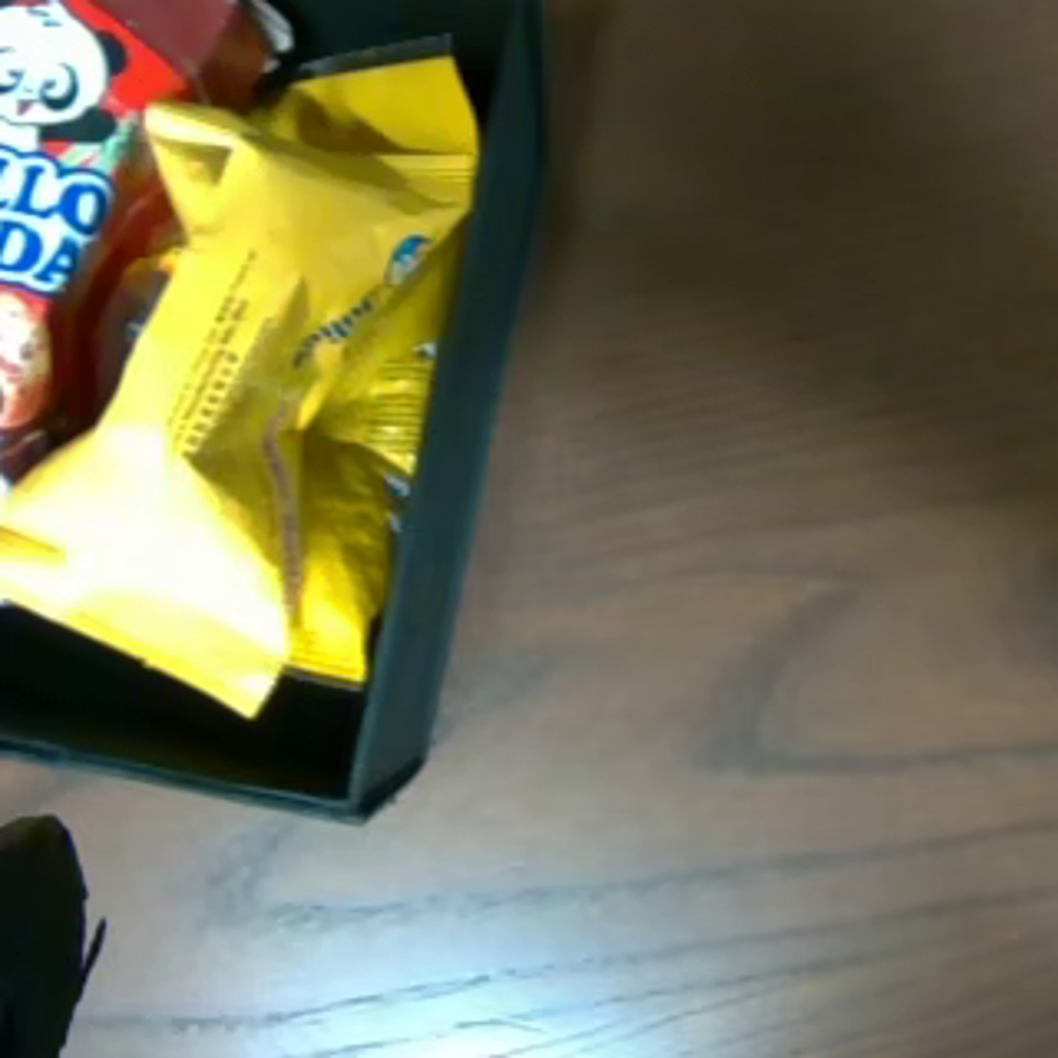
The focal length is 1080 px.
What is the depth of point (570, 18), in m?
0.314
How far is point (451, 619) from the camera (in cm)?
28.6
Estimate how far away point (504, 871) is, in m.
0.286
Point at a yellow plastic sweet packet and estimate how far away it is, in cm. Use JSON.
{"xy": [143, 540], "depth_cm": 19.8}
